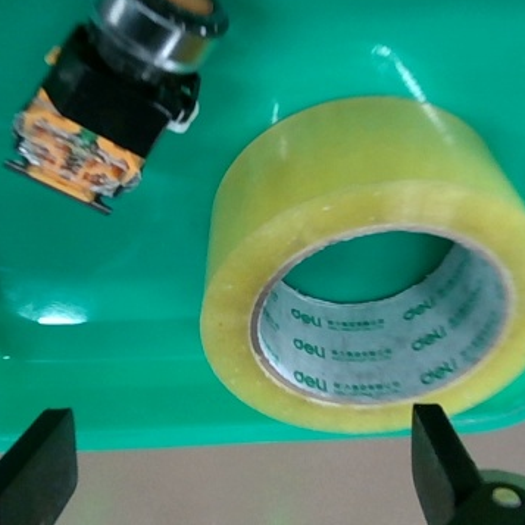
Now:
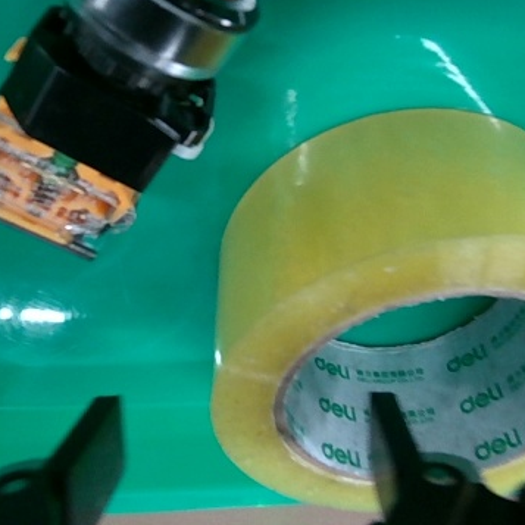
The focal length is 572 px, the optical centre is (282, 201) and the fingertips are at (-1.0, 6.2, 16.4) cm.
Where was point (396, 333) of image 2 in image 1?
[360, 290]
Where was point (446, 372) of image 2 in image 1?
[402, 321]
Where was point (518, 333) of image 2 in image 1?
[458, 283]
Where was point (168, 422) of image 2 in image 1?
[172, 372]
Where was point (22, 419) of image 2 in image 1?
[47, 371]
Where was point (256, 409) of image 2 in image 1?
[236, 331]
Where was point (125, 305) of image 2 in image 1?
[136, 266]
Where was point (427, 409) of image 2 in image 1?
[385, 350]
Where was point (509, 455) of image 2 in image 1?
[448, 379]
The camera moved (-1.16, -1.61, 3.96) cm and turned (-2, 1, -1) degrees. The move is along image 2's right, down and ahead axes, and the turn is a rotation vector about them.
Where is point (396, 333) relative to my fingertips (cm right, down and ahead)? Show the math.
In image 1: (360, 290)
Lens distortion: small
With the camera's turn undone = (360, 290) rotated by (2, -1, 1) degrees = (348, 271)
Parallax in y = 271 - 333 = -62 px
Pixels from centre = 271 - 201 = 70 px
Depth = (focal length · move down - pixels from centre · move ahead) / parallax = (572 · (-1.61) - 70 · 3.96) / (-62) = (-920.92 - 277.2) / (-62) = -1198.12 / (-62) = 19.3 cm
Right of the camera = (x - centre x) · depth / focal length = (396 - 282) · 19.3 / 572 = 3.8 cm
Down from the camera = (y - centre y) · depth / focal length = (333 - 201) · 19.3 / 572 = 4.5 cm
Offset = (right, down, depth) - fingertips = (3.8, 4.5, 19.3) - (-1.0, 6.2, 16.4) = (4.8, -1.7, 2.9) cm
Between the fingers? no
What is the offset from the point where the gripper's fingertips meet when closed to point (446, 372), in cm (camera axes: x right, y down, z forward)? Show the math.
In image 1: (402, 321)
Lens distortion: small
With the camera's turn undone = (402, 321) rotated by (2, -1, 1) degrees = (389, 302)
Parallax in y = 302 - 372 = -70 px
Pixels from centre = 302 - 201 = 101 px
Depth = (focal length · move down - pixels from centre · move ahead) / parallax = (572 · (-1.61) - 101 · 3.96) / (-70) = (-920.92 - 399.96) / (-70) = -1320.88 / (-70) = 18.9 cm
Right of the camera = (x - centre x) · depth / focal length = (446 - 282) · 18.9 / 572 = 5.4 cm
Down from the camera = (y - centre y) · depth / focal length = (372 - 201) · 18.9 / 572 = 5.7 cm
Offset = (right, down, depth) - fingertips = (5.4, 5.7, 18.9) - (-1.0, 6.2, 16.4) = (6.4, -0.5, 2.5) cm
Between the fingers? no
